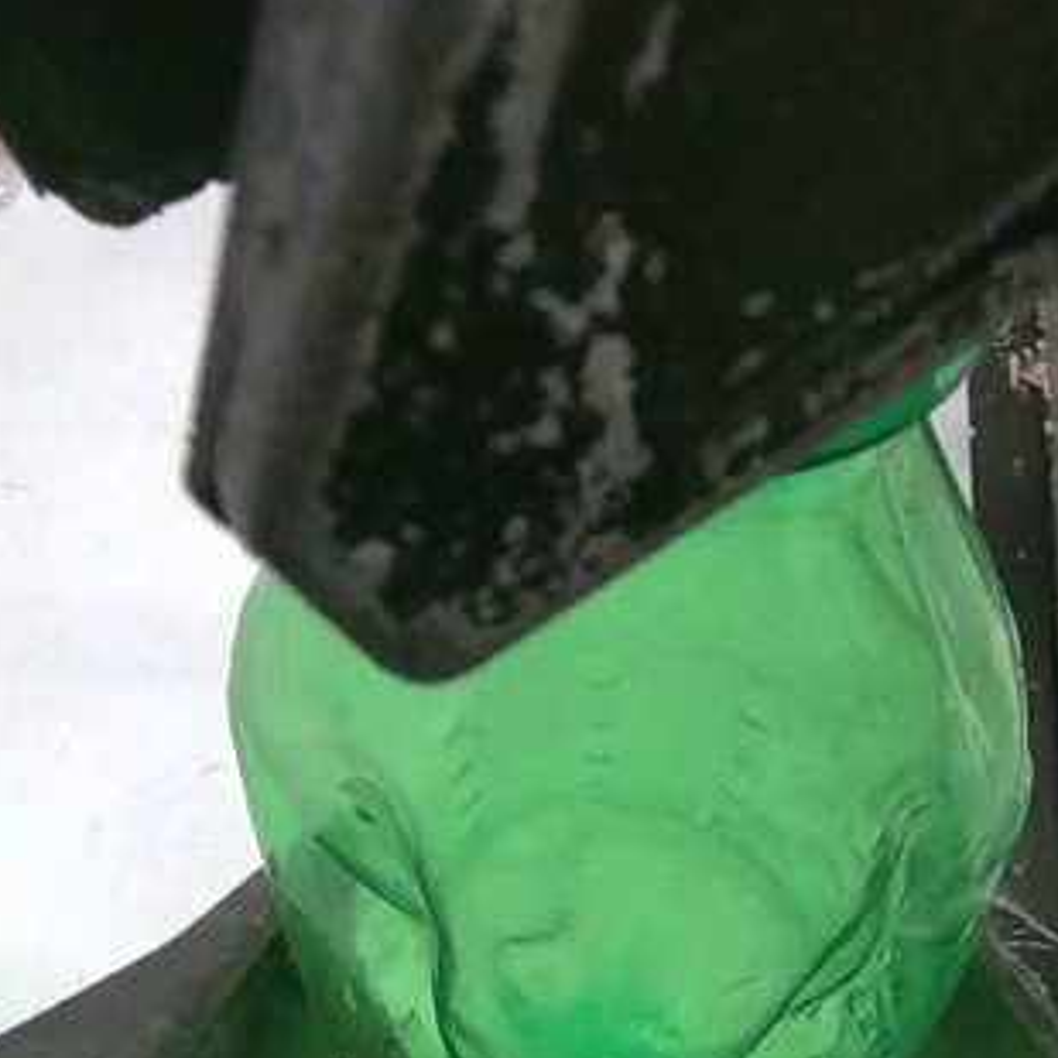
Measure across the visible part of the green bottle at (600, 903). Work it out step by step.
True span ≈ 5.7 cm
Opposite edges: (314, 992), (1027, 771)
Span in pixels = sqrt((1027 - 314)^2 + (992 - 771)^2) = 746 px
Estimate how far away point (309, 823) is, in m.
0.095
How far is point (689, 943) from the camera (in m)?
0.085
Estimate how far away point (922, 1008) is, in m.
0.104
